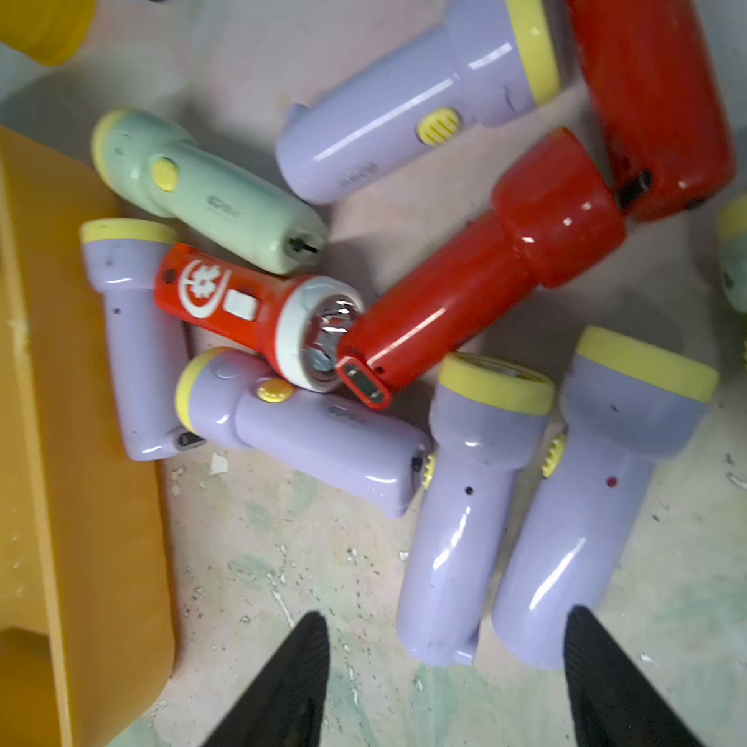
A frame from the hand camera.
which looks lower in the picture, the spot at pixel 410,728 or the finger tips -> The spot at pixel 410,728 is lower in the picture.
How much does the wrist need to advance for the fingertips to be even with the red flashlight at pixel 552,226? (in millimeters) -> I'd say 90 mm.
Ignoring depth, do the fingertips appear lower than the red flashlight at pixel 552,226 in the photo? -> Yes.
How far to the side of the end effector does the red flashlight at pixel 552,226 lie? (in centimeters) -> Close to 3.9 cm to the right.
